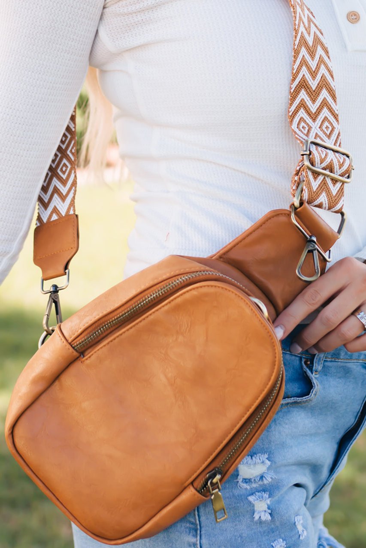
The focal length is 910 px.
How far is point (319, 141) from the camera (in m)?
0.761
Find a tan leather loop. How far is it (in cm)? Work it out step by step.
Location: (55, 245)
Edges: (43, 279), (67, 215)
Size in the image = sqrt((67 - 43)^2 + (279 - 215)^2) = 68 px
Real size: about 6.3 cm
Distance from the camera = focal length * real size / size in the image = 910 * 6.3 / 68 = 84.3 cm
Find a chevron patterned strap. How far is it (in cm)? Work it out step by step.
Location: (60, 179)
Edges: (47, 222), (74, 109)
Size in the image = sqrt((74 - 47)^2 + (222 - 109)^2) = 116 px
Real size: about 10.7 cm
Distance from the camera = focal length * real size / size in the image = 910 * 10.7 / 116 = 83.9 cm
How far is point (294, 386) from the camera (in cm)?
79.4
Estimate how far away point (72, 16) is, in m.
0.739
